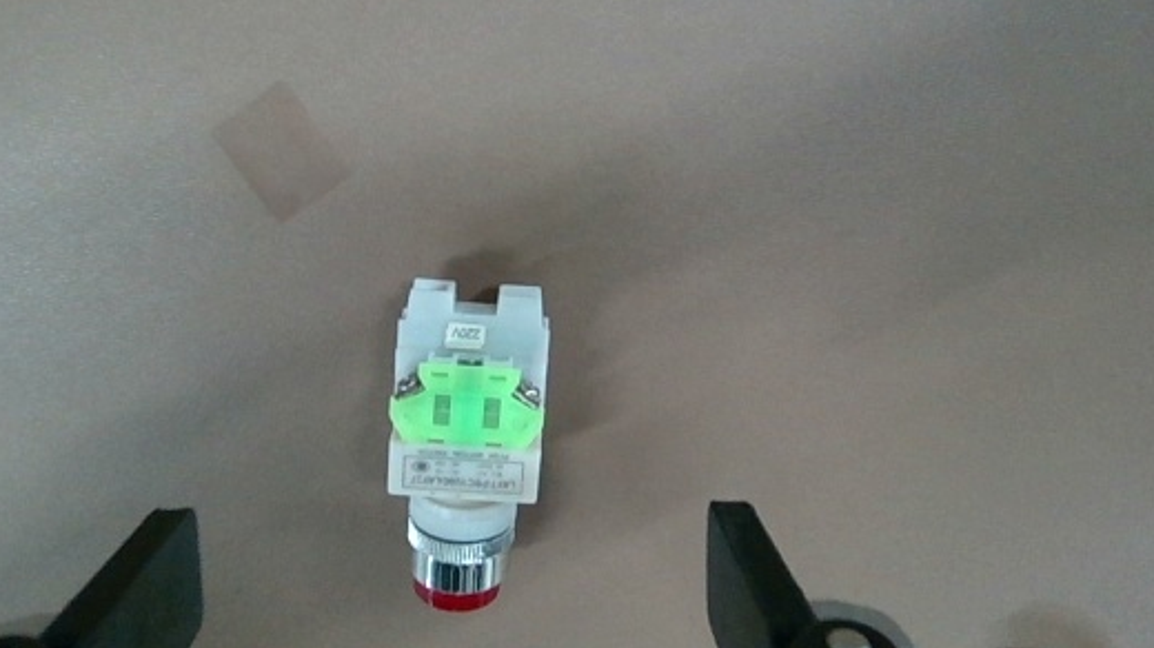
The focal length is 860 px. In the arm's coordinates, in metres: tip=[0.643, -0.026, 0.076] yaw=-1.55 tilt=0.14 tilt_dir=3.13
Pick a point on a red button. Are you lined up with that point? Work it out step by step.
Red button: at (464, 433)
Where the gripper would land: (468, 431)
Error right in the picture ≈ -0.001 m
Error up in the picture ≈ -0.001 m
Picture right, in the arm's axes = (cos(yaw), sin(yaw)) = (cos(-1.55), sin(-1.55)) = (0.021, -1.000)
Picture up, in the arm's axes = (-sin(yaw), cos(yaw)) = (1.000, 0.021)
Move = error right · picture right + error up · picture up = -0.001 · (0.021, -1.000) + (-0.001) · (1.000, 0.021) = (-0.001, 0.001) m
Target = tip + move = (0.643, -0.026) + (-0.001, 0.001) = (0.642, -0.025) m
Length of the move = √((-0.001)² + 0.001²) = 0.001 m
Lined up (within 0.02 m)? 0.001 < 0.02, so yes
